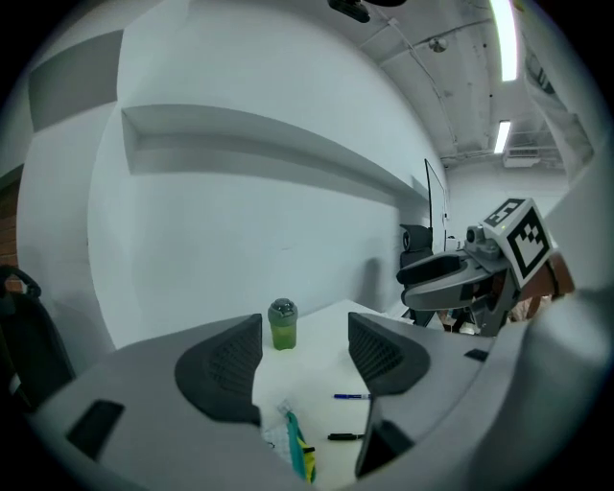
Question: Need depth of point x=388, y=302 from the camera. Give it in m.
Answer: About 1.188 m from the camera.

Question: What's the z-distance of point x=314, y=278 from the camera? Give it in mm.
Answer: I'd say 683 mm.

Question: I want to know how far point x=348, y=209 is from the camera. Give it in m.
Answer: It's about 0.794 m away.

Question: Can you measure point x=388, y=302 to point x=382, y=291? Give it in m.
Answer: My estimate is 0.225 m.

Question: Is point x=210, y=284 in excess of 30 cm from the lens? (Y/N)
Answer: Y

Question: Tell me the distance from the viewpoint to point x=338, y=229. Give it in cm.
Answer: That's 75.4 cm.

